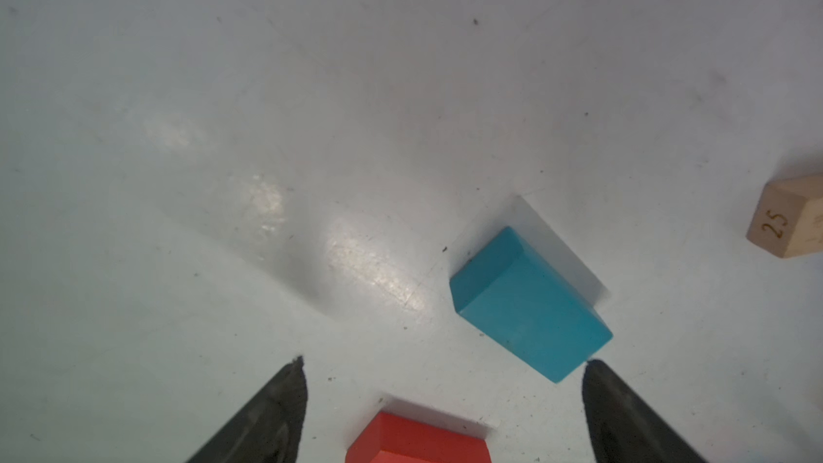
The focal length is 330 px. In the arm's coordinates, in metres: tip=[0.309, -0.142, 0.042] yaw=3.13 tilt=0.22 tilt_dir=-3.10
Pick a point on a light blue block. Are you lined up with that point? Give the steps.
Light blue block: pixel (513, 296)
Where the gripper would land: (413, 300)
Offset right in the image ≈ 0.032 m
Offset up in the image ≈ 0.008 m
Image right, in the arm's axes = (cos(yaw), sin(yaw)) = (cos(3.13), sin(3.13)) = (-1.000, 0.012)
Image up, in the arm's axes = (-sin(yaw), cos(yaw)) = (-0.012, -1.000)
Move = offset right × image right + offset up × image up = 0.032 × (-1.000, 0.012) + 0.008 × (-0.012, -1.000) = (-0.032, -0.008) m
Goal = tip + move = (0.309, -0.142) + (-0.032, -0.008) = (0.277, -0.150) m
Length of the move = √((-0.032)² + (-0.008)²) = 0.033 m
Lined up (within 0.02 m)? 0.033 ≥ 0.02, so no
